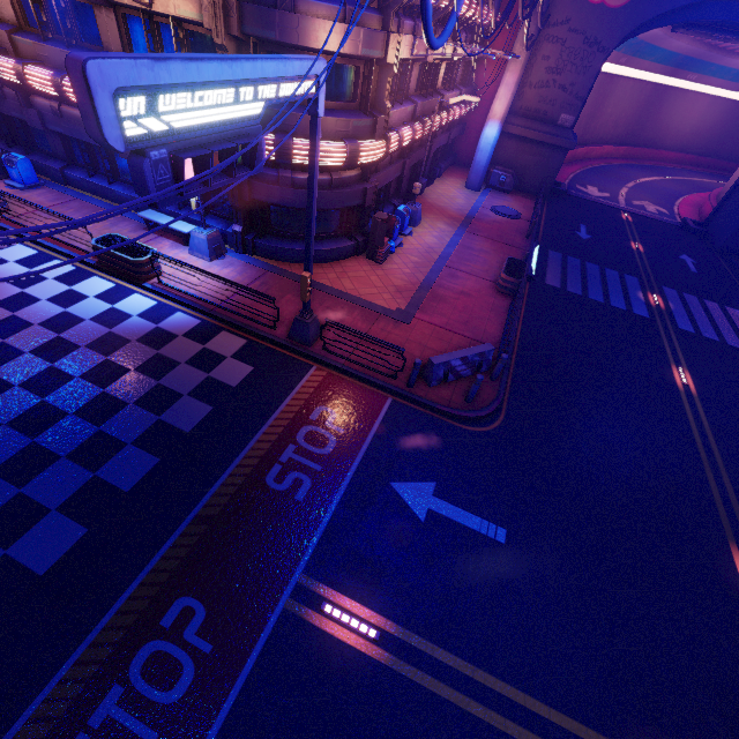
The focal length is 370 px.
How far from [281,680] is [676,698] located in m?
7.33

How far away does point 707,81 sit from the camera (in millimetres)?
44562

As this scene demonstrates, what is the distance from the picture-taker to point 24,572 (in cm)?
673

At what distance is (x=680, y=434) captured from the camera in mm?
12141

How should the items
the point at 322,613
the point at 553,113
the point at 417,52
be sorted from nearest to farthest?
the point at 322,613
the point at 417,52
the point at 553,113

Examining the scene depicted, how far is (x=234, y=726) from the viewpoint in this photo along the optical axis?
575cm

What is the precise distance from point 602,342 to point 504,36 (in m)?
24.6

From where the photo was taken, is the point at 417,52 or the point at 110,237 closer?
the point at 110,237

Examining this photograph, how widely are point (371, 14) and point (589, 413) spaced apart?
14456 millimetres

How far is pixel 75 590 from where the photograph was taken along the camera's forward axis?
6.66 m

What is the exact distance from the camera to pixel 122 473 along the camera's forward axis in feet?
27.2

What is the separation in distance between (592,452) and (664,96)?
56578 mm

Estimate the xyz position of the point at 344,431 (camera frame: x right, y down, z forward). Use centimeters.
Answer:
(-68, 169, 1010)

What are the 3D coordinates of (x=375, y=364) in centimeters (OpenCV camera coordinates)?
(21, -17, 1195)

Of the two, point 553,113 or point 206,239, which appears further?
point 553,113

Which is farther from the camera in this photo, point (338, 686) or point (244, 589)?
point (244, 589)

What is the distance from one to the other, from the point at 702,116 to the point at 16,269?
72.0m

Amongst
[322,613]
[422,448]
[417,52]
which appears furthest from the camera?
[417,52]

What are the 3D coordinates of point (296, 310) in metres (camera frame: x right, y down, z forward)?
(-2.65, -2.15, 13.34)

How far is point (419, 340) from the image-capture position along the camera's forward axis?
43.4 ft

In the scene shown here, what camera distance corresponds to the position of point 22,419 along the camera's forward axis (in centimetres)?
884

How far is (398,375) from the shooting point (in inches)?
462

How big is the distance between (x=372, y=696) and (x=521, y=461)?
6553mm
